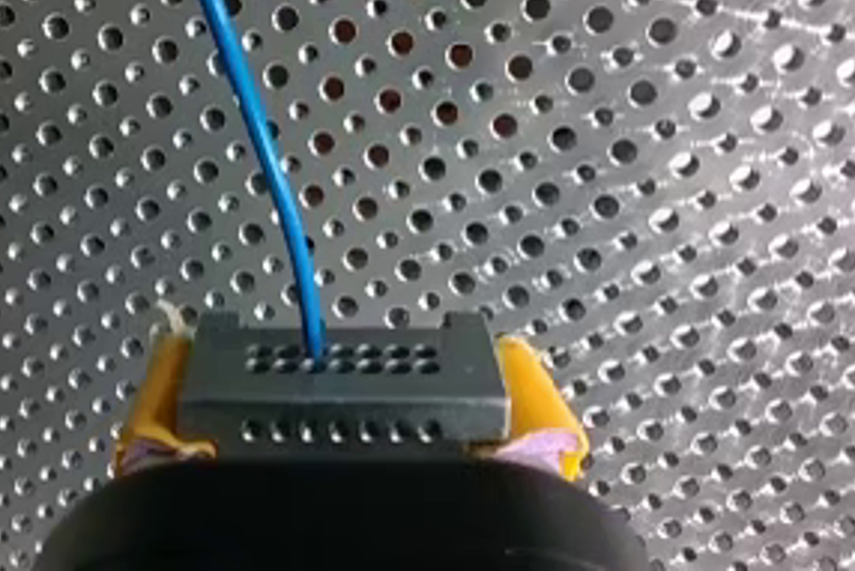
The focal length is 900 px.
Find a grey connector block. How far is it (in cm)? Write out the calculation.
Position in the image: (402, 393)
Endpoints: (183, 385), (503, 385)
Size in the image = 503 − 183 = 320 px
Actual size ≈ 4.0 cm
Depth = focal length × actual size ÷ size in the image = 900 × 4.0 ÷ 320 = 11.2 cm
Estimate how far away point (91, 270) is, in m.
0.352
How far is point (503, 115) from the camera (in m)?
0.305
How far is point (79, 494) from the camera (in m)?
0.393
